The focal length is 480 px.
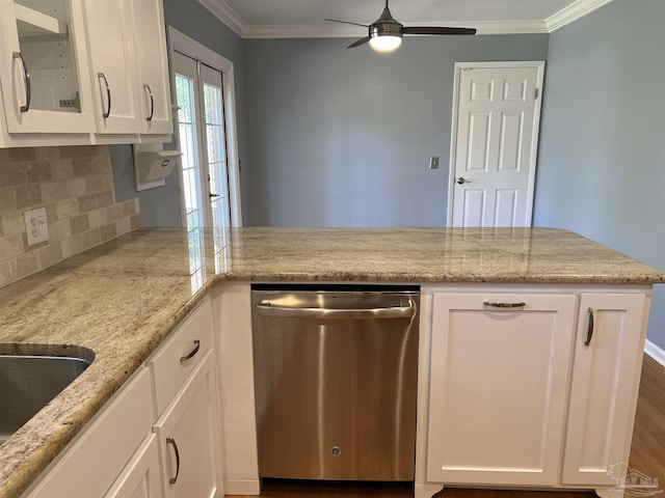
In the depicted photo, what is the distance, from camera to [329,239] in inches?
81.8

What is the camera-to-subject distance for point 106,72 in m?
1.48

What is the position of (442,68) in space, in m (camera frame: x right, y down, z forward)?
(1.08, -1.77, 4.70)

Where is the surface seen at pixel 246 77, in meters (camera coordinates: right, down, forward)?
(-0.85, -1.70, 4.74)

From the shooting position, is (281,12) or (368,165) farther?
(368,165)

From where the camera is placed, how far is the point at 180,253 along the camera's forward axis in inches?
72.7

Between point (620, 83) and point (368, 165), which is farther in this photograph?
point (368, 165)

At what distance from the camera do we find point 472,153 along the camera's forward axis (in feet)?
16.0

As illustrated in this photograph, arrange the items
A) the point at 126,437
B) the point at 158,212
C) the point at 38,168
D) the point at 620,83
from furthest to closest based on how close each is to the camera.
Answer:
the point at 620,83
the point at 158,212
the point at 38,168
the point at 126,437

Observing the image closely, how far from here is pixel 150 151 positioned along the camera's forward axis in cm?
239

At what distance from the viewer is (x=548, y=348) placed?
163 centimetres

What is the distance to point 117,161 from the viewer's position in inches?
86.7

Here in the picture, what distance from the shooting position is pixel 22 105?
1.09 metres

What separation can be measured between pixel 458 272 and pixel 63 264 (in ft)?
4.51

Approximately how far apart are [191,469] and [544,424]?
1.21 metres

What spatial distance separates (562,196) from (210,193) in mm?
3106

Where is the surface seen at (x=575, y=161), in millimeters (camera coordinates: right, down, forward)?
(2070, -749, 4082)

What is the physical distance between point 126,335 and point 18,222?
72 cm

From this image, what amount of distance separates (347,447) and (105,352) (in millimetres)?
1093

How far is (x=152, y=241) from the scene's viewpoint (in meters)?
2.07

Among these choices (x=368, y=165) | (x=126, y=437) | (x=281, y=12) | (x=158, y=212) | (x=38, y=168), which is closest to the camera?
(x=126, y=437)

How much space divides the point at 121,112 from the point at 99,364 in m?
0.94

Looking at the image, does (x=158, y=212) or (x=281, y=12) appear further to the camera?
(x=281, y=12)
